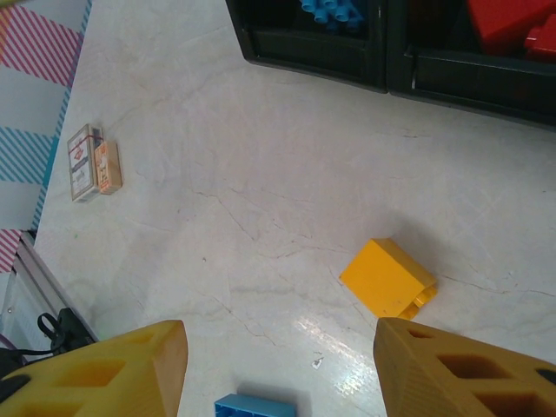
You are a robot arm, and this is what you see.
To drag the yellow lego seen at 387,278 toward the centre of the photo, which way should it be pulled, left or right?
left
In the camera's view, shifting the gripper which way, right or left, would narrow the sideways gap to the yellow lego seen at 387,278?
right
